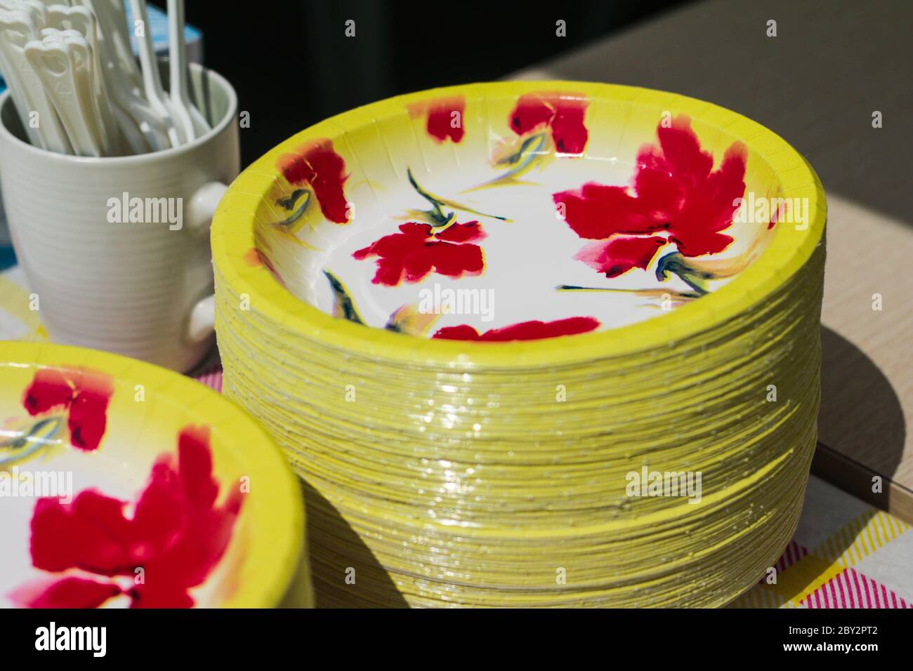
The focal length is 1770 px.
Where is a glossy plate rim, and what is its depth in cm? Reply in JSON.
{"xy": [544, 349], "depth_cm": 58.7}
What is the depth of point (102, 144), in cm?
79.3
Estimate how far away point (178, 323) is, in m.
0.841
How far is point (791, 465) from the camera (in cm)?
66.1
